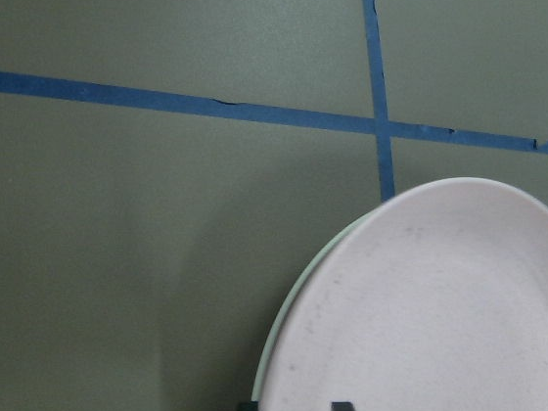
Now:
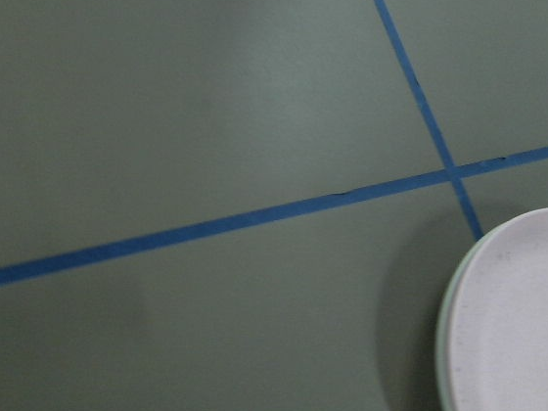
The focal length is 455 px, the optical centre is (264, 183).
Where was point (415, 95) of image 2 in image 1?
[366, 19]
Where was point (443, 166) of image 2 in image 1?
[373, 116]
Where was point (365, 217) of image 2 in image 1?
[246, 140]
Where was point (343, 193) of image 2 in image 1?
[228, 101]
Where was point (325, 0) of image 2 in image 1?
out of view
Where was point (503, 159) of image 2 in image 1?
[451, 132]
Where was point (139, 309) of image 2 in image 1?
out of view
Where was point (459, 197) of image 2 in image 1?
[379, 157]
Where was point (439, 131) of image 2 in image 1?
[382, 72]
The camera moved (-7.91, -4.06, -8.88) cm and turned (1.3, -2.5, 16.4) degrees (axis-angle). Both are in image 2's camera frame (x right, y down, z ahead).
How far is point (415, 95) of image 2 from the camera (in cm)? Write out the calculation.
Match in image 1: (366, 19)
Lens distortion: small
Corrected for the turn = (366, 19) rotated by (-1.3, 2.5, -16.4) degrees = (337, 4)
Disparity in y = 4 - 95 = -91 px
Pixels from centre = 4 - 183 = -179 px
Depth = (focal length * move down - pixels from centre * move ahead) / disparity = (455 * (-4.06) - (-179) * (-8.88)) / (-91) = (-1847.3 - 1589.52) / (-91) = -3436.82 / (-91) = 37.8 cm
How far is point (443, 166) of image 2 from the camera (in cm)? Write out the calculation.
Match in image 1: (373, 116)
Lens distortion: small
Corrected for the turn = (373, 116) rotated by (-1.3, 2.5, -16.4) degrees = (371, 95)
Disparity in x = 371 - 443 = -72 px
Pixels from centre = 371 - 264 = 107 px
Depth = (focal length * move right - pixels from centre * move ahead) / disparity = (455 * (-7.91) - 107 * (-8.88)) / (-72) = (-3599.05 - (-950.16)) / (-72) = -2648.89 / (-72) = 36.8 cm
